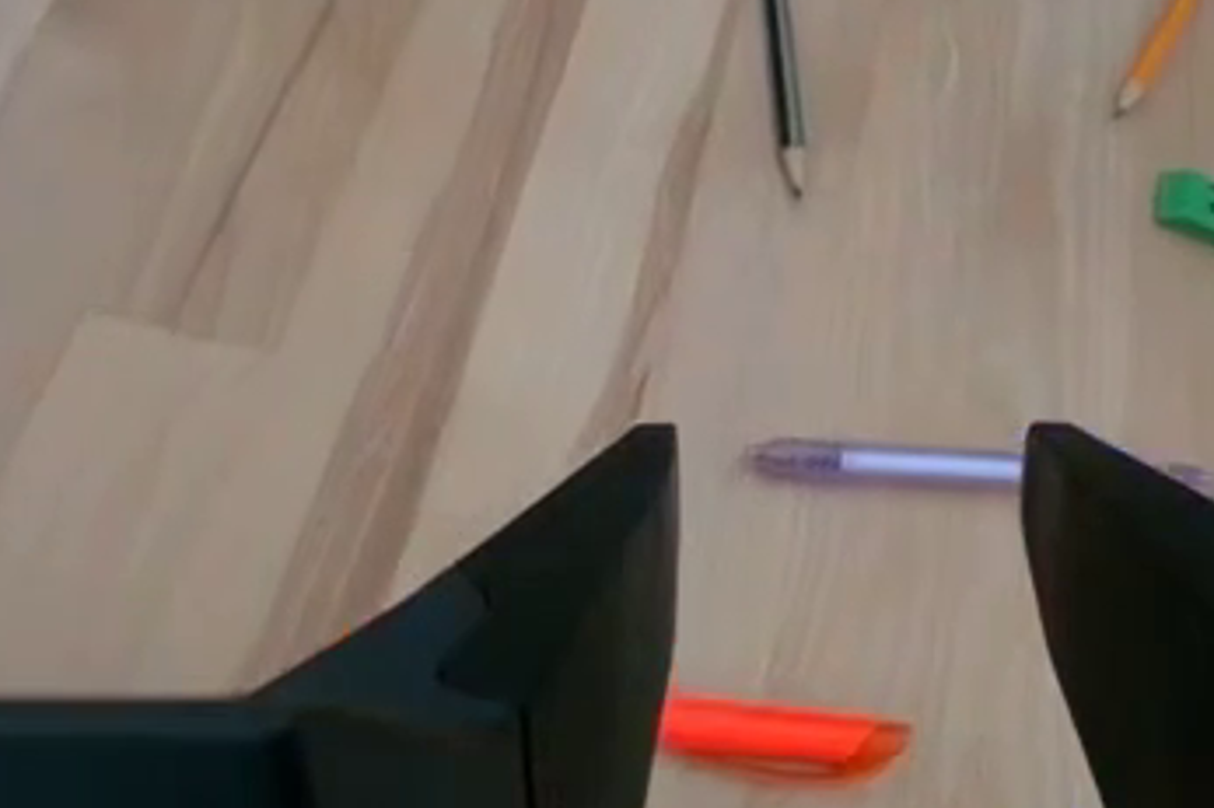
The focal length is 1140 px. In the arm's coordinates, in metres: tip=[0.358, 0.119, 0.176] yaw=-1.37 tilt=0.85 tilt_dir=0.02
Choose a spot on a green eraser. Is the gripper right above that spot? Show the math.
Green eraser: pixel (1205, 211)
Going straight down, the gripper lands at: (634, 695)
Error right in the picture ≈ 0.179 m
Error up in the picture ≈ 0.150 m
Picture right, in the arm's axes = (cos(yaw), sin(yaw)) = (cos(-1.37), sin(-1.37)) = (0.199, -0.980)
Picture up, in the arm's axes = (-sin(yaw), cos(yaw)) = (0.980, 0.199)
Move = error right * picture right + error up * picture up = 0.179 * (0.199, -0.980) + 0.150 * (0.980, 0.199) = (0.183, -0.146) m
Target = tip + move = (0.358, 0.119) + (0.183, -0.146) = (0.541, -0.027) m
Length of the move = sqrt(0.183^2 + (-0.146)^2) = 0.234 m
Lined up (within 0.02 m)? 0.234 >= 0.02, so no
